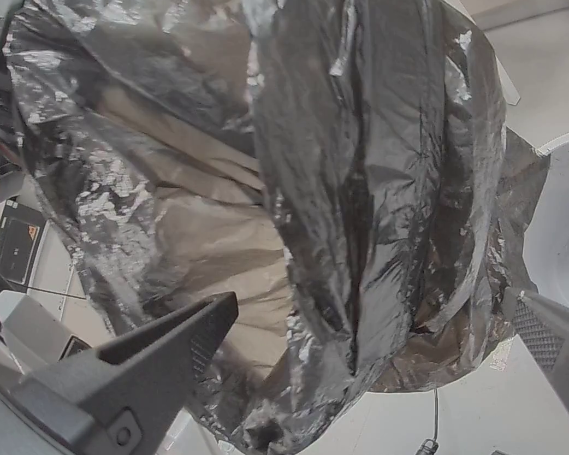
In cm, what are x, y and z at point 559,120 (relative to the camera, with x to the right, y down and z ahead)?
(53.9, -18.5, 35.8)

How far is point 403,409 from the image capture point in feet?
1.637

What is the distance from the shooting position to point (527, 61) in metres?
0.428

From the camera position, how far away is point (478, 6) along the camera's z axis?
443 millimetres

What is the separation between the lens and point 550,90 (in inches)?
14.78

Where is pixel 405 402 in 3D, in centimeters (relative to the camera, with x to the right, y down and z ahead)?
(21.3, 36.0, 50.5)

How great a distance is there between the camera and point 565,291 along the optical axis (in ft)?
1.047

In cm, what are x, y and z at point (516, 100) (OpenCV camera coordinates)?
(50.8, -26.2, 43.8)

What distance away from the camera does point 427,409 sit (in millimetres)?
467

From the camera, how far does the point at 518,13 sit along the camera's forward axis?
0.431m

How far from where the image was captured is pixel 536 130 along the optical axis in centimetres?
40.1

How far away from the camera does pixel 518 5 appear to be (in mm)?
409
